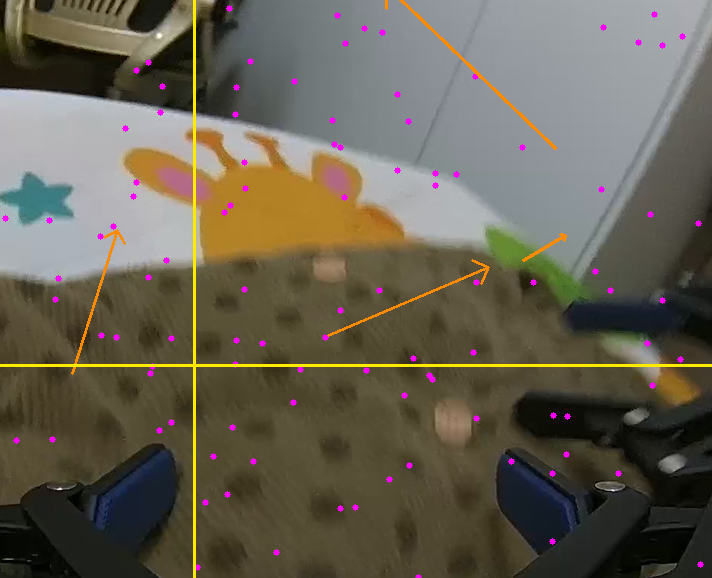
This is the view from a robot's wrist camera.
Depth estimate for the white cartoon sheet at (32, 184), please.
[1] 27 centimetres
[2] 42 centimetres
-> [1] 27 centimetres
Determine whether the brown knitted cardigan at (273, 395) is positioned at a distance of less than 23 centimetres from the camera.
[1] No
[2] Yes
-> [2] Yes
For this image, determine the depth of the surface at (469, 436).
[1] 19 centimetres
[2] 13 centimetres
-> [1] 19 centimetres
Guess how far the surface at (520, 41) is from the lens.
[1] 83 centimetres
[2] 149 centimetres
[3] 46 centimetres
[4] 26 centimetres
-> [1] 83 centimetres
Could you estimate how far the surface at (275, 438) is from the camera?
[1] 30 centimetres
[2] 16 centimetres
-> [2] 16 centimetres
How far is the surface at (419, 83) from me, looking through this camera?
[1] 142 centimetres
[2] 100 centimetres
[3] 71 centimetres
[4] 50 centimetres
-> [2] 100 centimetres
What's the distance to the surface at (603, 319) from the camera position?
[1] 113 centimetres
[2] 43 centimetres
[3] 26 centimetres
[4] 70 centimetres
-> [3] 26 centimetres
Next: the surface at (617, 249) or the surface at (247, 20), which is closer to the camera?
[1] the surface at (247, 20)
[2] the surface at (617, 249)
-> [2] the surface at (617, 249)
